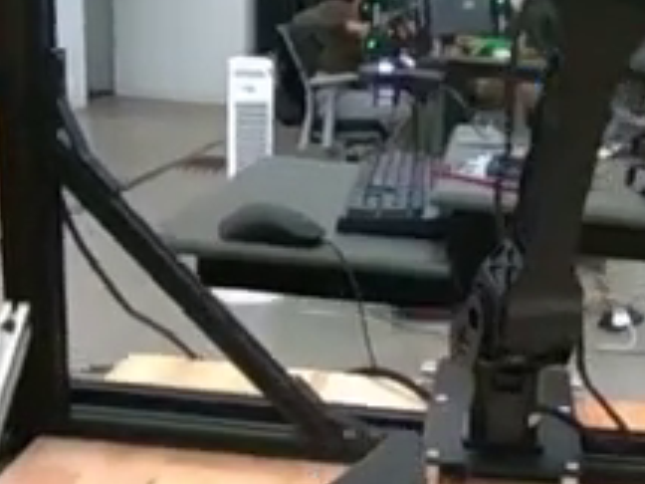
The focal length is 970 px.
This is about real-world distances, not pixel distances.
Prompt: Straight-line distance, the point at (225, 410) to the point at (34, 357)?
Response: 14.9 centimeters.

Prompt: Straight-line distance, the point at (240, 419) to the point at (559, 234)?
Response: 30.6 centimeters.

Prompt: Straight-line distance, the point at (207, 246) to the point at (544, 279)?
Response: 52.9 centimeters.

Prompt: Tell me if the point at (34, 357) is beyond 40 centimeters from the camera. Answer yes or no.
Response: Yes.

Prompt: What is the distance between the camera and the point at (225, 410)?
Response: 81.3 centimeters.

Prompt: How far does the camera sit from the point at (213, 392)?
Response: 84.3 centimeters.

